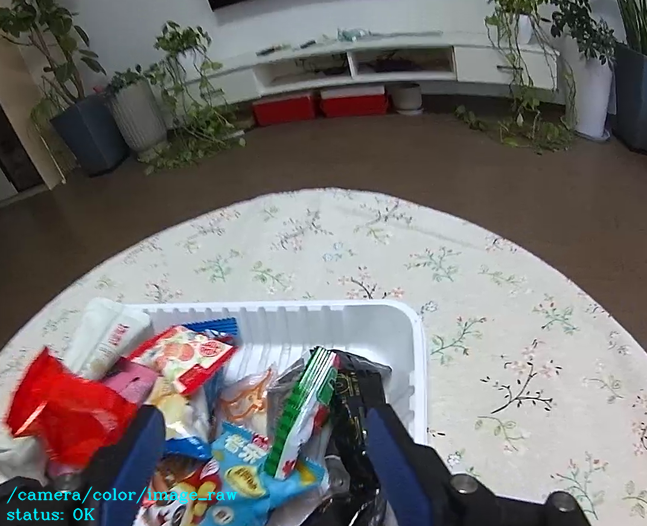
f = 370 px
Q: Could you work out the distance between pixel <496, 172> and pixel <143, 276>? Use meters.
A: They're about 1.42 meters apart.
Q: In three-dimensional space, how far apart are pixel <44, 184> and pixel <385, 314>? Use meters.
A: It's about 3.20 meters.
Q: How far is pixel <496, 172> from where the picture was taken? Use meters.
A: About 1.37 meters.
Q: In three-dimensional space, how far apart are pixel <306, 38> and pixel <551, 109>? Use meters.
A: roughly 1.44 meters
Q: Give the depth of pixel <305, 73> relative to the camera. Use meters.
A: Approximately 1.97 meters.
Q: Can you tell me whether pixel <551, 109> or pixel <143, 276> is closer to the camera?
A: That's pixel <143, 276>.
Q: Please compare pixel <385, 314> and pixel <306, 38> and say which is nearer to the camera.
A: It looks like pixel <385, 314> is nearer.
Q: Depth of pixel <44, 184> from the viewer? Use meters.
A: 2.36 meters from the camera.
